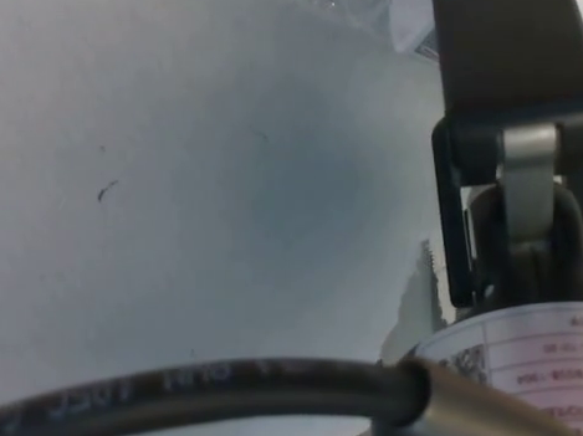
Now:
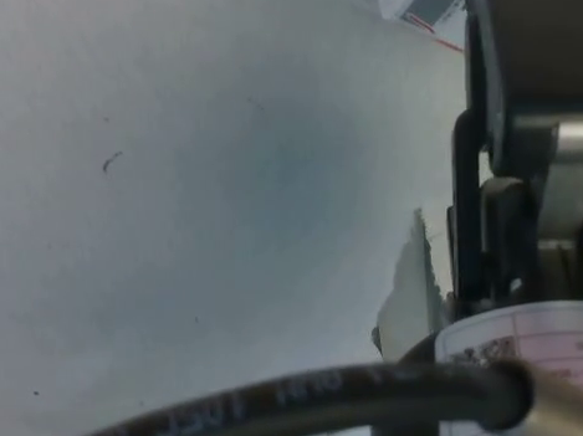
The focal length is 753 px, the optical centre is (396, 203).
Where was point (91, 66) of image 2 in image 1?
[86, 93]
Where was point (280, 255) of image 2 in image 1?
[281, 286]
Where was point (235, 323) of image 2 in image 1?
[233, 355]
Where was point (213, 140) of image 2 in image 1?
[213, 170]
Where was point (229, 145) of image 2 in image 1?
[230, 175]
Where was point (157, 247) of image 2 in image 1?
[153, 278]
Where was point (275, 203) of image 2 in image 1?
[277, 234]
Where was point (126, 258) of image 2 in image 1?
[120, 290]
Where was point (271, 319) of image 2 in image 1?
[271, 352]
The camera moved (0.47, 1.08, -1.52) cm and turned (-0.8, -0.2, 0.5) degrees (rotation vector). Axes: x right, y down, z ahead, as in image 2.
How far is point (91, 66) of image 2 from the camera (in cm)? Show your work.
Same point in image 1: (86, 93)
Lens distortion: small
Corrected for the turn = (86, 93) rotated by (0.8, 0.2, -0.5) degrees = (87, 85)
Parallax in y = 85 − 66 = 19 px
Pixels from centre = 85 − 203 = -118 px
Depth = (focal length × move down − pixels from centre × move ahead) ÷ parallax = (753 × 1.08 − (-118) × (-1.52)) ÷ 19 = (813.24 − 179.36) ÷ 19 = 633.88 ÷ 19 = 33.4 cm
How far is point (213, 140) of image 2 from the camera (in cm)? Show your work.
Same point in image 1: (213, 170)
Lens distortion: small
Corrected for the turn = (213, 170) rotated by (0.8, 0.2, -0.5) degrees = (215, 161)
Parallax in y = 161 − 140 = 21 px
Pixels from centre = 161 − 203 = -42 px
Depth = (focal length × move down − pixels from centre × move ahead) ÷ parallax = (753 × 1.08 − (-42) × (-1.52)) ÷ 21 = (813.24 − 63.84) ÷ 21 = 749.4 ÷ 21 = 35.7 cm
